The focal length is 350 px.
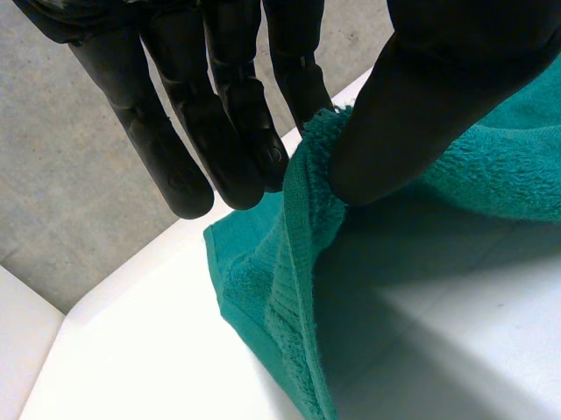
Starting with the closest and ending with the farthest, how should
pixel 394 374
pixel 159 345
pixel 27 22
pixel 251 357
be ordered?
pixel 394 374, pixel 251 357, pixel 159 345, pixel 27 22

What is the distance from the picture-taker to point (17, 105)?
1.772 feet

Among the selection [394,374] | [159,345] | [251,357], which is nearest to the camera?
[394,374]

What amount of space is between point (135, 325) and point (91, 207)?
309 millimetres

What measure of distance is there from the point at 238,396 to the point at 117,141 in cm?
52.6

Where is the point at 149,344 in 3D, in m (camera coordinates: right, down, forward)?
(-0.130, 0.130, 0.337)

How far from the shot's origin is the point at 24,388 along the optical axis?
43.4 cm

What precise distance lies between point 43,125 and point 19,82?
69 millimetres

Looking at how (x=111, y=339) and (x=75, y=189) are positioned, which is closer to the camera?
(x=111, y=339)

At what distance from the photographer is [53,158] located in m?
0.573

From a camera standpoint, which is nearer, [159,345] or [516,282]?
[516,282]

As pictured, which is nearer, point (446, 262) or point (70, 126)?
point (446, 262)

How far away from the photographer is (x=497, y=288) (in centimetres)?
17.0

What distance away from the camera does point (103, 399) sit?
31.0 centimetres

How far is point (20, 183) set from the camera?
0.566m

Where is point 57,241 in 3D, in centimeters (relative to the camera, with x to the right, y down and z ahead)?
(-39.7, 5.2, 60.5)

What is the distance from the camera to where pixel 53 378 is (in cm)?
42.1

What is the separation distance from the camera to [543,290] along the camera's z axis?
0.515 ft

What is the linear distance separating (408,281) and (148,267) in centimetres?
43.4

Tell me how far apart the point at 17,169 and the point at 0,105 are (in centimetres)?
10.0

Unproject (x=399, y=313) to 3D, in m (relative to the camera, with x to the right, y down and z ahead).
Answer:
(0.066, 0.056, 0.192)

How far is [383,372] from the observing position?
17.0 cm

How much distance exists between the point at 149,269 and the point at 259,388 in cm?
36.9
